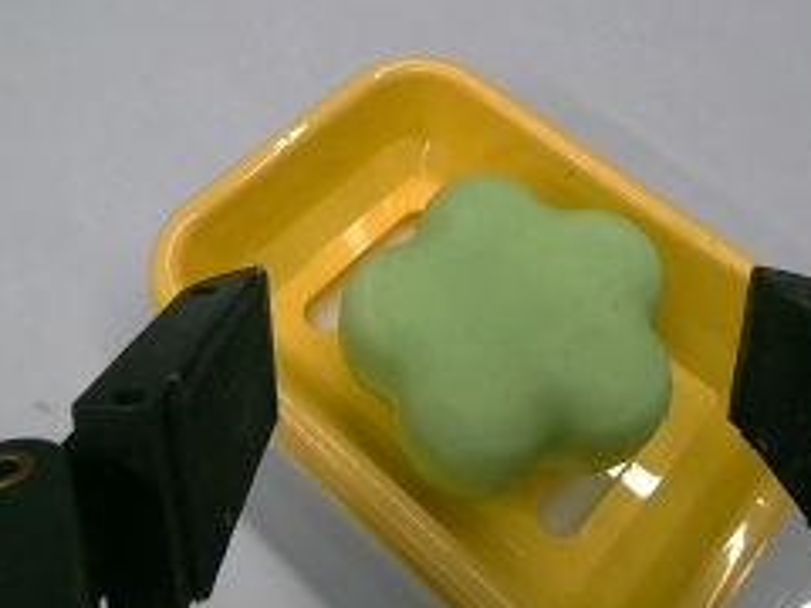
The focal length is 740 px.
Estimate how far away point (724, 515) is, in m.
0.133
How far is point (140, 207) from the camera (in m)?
0.198
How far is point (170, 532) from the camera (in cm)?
6.7
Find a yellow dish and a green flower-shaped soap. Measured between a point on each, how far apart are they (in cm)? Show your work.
Yellow dish: at (593, 602), depth ≈ 14.1 cm
Green flower-shaped soap: at (495, 319), depth ≈ 13.3 cm
Offset in the image plane ≈ 5.8 cm
Depth offset = 14.1 - 13.3 = 0.8 cm
Distance = √(offset in the image plane² + depth offset²) = √(5.8² + 0.8²) = 5.9 cm
